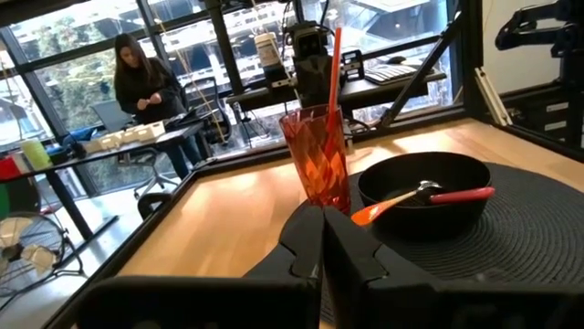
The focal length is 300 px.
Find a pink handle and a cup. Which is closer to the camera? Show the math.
Pink handle: at (479, 193), depth: about 28.5 cm
Cup: at (315, 142), depth: about 41.9 cm
Depths: 28.5 < 41.9
Closer: pink handle
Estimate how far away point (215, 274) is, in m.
0.416
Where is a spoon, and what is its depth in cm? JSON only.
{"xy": [363, 217], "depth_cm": 32.0}
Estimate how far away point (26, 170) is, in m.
2.236
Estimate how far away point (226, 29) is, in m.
1.163
